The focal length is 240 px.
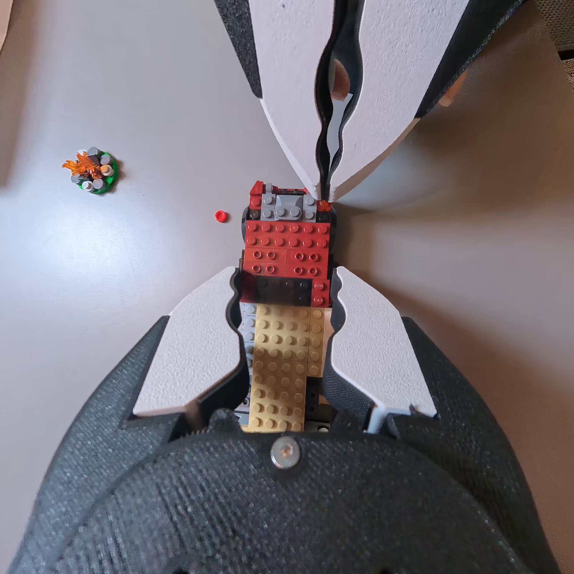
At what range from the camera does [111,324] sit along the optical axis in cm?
17.4

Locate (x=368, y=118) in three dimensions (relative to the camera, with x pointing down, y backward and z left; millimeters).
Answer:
(-63, -89, -30)

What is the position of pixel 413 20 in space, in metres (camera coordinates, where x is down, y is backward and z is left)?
(-0.074, -0.067, -0.035)

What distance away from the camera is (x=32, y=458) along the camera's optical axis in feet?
0.567

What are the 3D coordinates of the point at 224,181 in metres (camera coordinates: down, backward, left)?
(-0.075, -0.172, 0.044)

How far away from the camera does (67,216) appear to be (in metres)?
0.182

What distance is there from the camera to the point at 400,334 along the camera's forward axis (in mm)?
84

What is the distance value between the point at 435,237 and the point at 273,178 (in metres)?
0.116

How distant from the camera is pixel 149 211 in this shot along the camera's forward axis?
176 millimetres

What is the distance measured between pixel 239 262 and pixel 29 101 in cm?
21.7

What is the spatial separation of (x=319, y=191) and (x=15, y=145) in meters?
0.245

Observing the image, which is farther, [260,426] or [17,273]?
[17,273]

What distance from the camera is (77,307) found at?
0.177m

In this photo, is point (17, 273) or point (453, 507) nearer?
point (453, 507)

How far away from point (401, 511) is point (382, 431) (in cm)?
2.3

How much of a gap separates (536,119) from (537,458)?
0.686ft

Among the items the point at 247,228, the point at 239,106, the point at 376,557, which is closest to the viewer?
the point at 376,557

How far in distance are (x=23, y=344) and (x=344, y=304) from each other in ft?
0.768

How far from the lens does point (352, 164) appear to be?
0.106 metres

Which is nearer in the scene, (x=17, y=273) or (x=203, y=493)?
(x=203, y=493)

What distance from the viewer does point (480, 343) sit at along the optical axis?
150mm

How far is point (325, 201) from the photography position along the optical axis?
5.46 inches

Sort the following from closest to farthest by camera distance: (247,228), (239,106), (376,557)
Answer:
(376,557), (247,228), (239,106)
